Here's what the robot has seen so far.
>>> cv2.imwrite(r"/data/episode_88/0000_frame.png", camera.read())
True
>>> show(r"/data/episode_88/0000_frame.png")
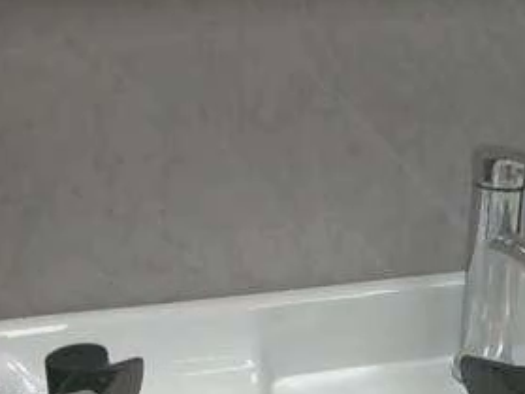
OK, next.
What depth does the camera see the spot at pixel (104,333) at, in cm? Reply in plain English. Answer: Approximately 58.5 cm.
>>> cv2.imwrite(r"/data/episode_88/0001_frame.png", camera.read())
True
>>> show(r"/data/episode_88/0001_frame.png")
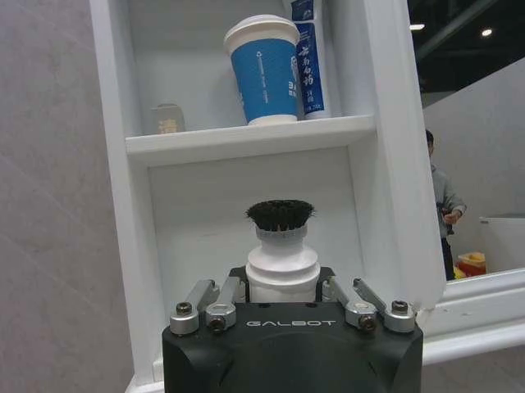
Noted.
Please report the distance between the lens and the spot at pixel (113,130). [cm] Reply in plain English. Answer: That's 30.3 cm.
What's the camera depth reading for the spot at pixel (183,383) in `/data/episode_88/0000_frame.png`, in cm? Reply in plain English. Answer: Approximately 57.2 cm.
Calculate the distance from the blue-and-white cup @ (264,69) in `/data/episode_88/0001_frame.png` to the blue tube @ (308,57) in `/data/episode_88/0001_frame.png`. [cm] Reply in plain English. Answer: Close to 8.6 cm.
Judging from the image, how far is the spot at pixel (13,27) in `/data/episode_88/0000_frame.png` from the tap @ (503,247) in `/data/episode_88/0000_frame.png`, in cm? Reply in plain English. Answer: About 39.9 cm.
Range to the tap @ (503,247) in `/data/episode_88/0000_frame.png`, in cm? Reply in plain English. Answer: It's about 55.1 cm away.
